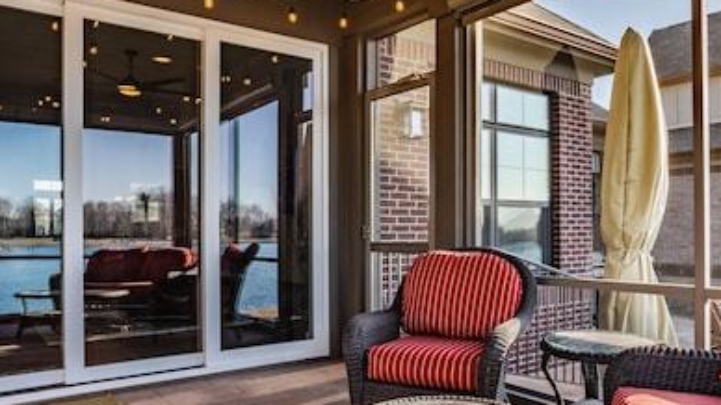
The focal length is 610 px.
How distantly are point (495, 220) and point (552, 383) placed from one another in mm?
1318

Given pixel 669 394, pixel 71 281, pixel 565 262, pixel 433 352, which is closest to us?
pixel 669 394

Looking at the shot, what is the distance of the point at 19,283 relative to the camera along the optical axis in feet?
13.7

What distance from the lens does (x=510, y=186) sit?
3.92 meters

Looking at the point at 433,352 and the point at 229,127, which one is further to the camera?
the point at 229,127

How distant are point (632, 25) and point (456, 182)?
141 cm

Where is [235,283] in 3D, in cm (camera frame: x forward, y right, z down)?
(469, -91, 61)

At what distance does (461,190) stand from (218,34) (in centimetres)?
215

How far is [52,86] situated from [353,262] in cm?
236

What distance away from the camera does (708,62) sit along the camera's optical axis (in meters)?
2.71

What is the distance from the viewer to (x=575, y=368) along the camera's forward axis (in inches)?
130

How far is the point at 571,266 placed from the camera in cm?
340

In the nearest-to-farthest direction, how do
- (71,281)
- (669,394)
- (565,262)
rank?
(669,394), (565,262), (71,281)

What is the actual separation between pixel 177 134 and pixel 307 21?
135 cm

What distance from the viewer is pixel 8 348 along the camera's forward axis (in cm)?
415

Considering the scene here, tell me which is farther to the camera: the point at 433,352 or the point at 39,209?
the point at 39,209

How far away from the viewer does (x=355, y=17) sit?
497cm

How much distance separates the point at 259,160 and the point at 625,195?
9.08 feet

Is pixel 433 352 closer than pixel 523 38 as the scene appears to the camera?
Yes

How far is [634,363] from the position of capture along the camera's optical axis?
2016 millimetres

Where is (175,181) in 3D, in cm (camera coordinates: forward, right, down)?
(454, -129, -15)

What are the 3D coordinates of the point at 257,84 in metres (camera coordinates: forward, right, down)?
(4.84, -0.77, -0.90)

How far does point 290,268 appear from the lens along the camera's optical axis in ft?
16.2
